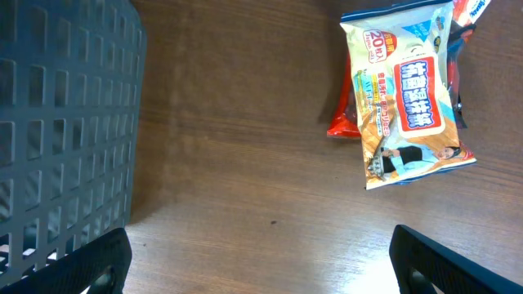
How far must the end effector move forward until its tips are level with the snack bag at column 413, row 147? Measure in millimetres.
Approx. 207mm.
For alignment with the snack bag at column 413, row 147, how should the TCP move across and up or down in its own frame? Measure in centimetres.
Right: 18cm, then down: 6cm.
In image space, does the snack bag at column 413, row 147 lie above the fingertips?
Yes.
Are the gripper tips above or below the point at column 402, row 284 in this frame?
Above.
